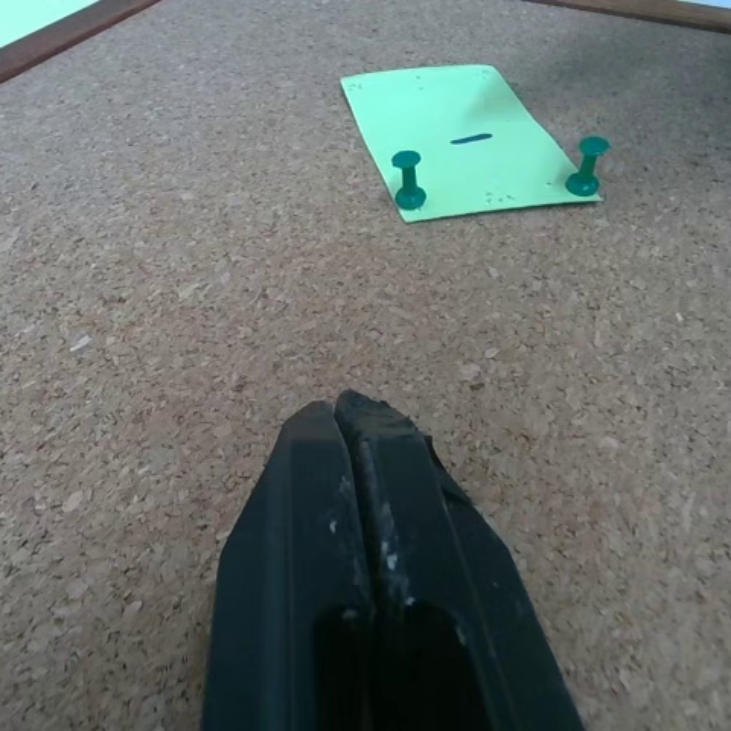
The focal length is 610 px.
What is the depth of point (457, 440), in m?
0.106
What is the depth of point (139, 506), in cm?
9.9
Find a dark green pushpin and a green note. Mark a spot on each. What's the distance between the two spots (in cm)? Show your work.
Dark green pushpin: pixel (582, 183), depth: about 14.9 cm
Green note: pixel (488, 153), depth: about 16.5 cm
Difference in the image plane: about 2.3 cm
Depth difference = 16.5 - 14.9 = 1.6 cm
Straight-line distance = sqrt(difference in the image plane^2 + depth difference^2) = sqrt(2.3^2 + 1.6^2) = 2.8 cm
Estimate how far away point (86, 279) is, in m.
0.136
